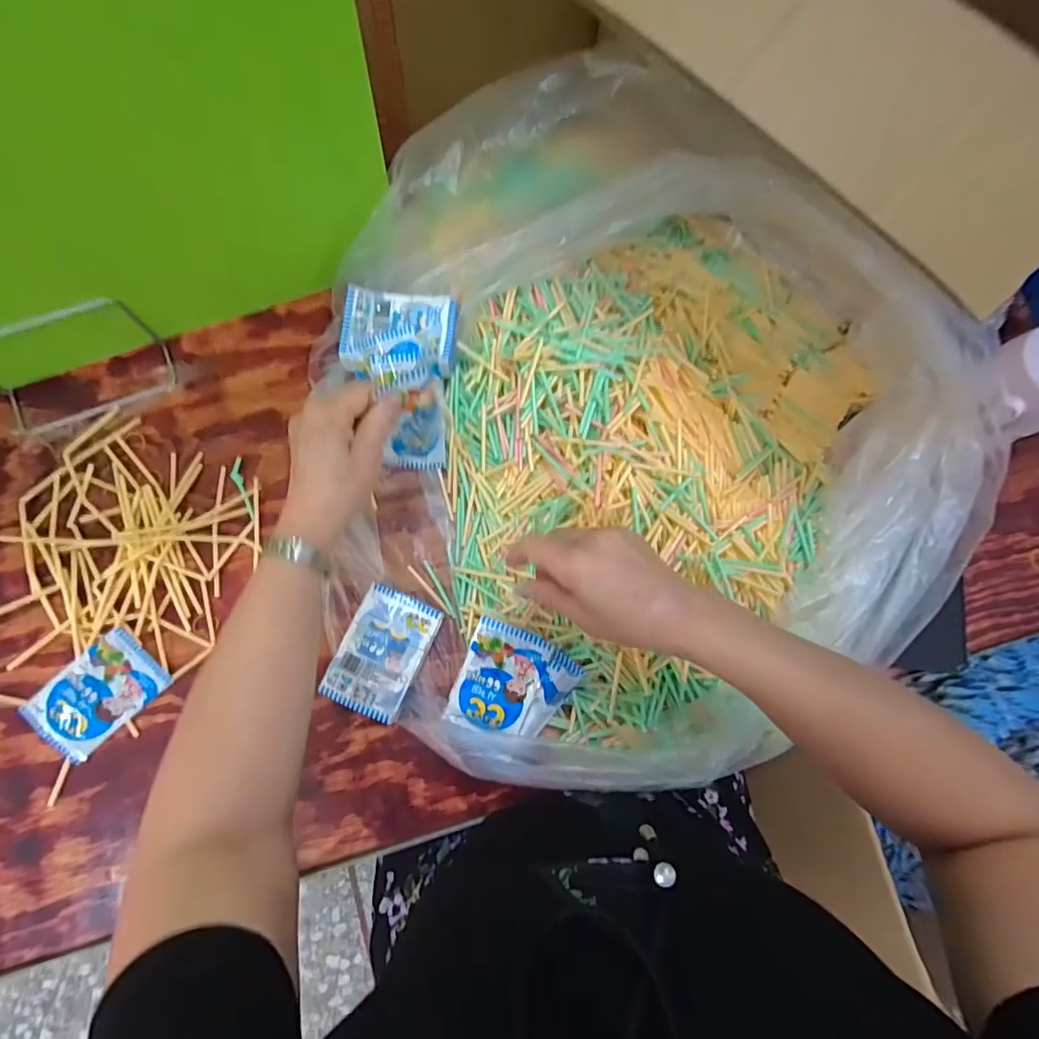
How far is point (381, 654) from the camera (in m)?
0.463
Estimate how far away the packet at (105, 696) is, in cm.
46.2
